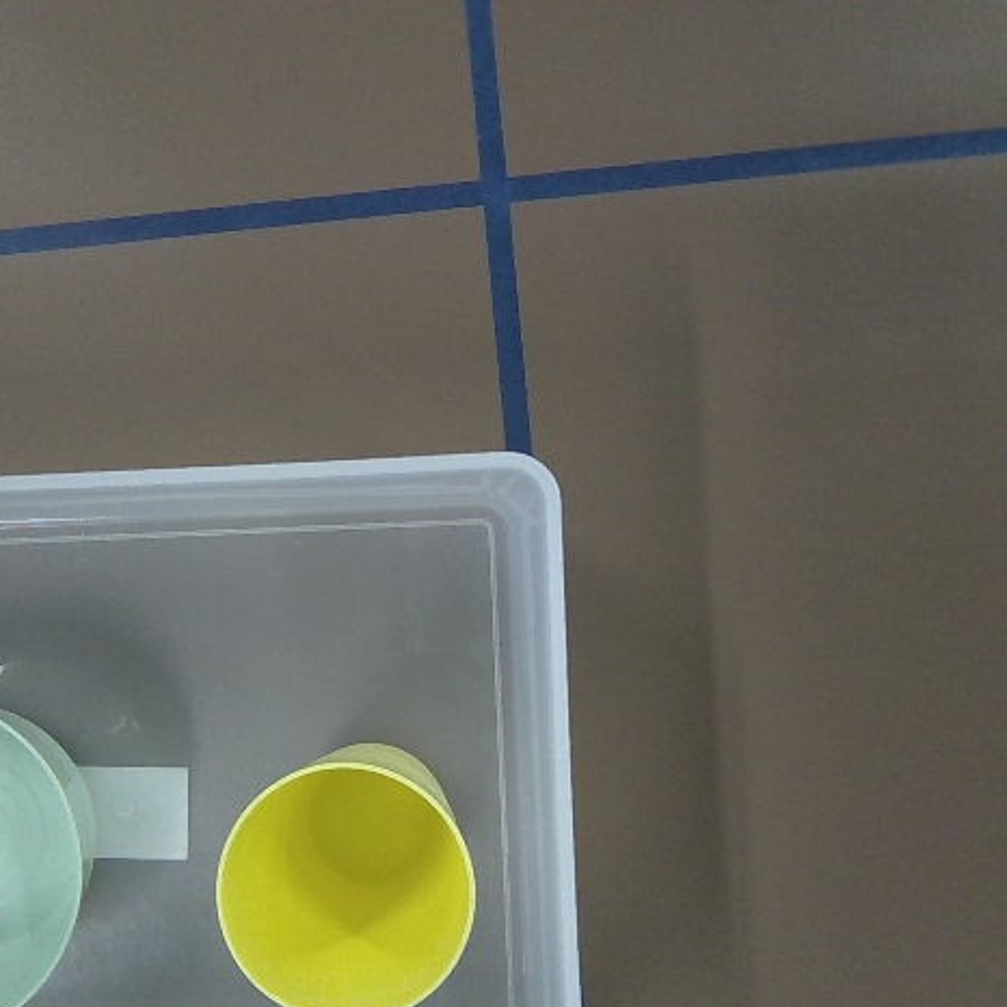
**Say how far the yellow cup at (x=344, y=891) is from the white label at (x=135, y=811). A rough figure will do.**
9 centimeters.

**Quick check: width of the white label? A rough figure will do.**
4 centimeters.

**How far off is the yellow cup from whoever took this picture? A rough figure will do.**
36 centimeters.

